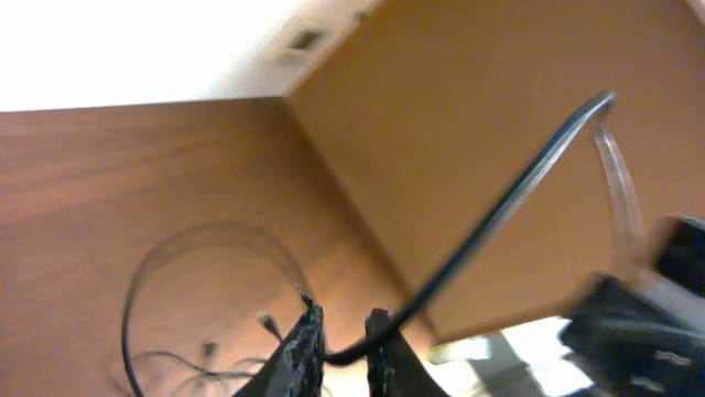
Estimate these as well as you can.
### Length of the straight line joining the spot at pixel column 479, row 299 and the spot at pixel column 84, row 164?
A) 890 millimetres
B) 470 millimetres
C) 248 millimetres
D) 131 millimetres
A

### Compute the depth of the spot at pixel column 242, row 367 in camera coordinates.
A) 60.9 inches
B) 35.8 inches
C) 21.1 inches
C

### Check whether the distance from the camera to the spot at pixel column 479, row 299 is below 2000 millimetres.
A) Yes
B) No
A

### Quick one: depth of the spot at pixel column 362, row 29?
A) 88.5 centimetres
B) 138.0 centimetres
A

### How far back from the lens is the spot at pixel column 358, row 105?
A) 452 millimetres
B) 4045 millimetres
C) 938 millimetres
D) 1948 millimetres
C

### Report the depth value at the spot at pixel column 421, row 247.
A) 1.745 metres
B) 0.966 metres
B

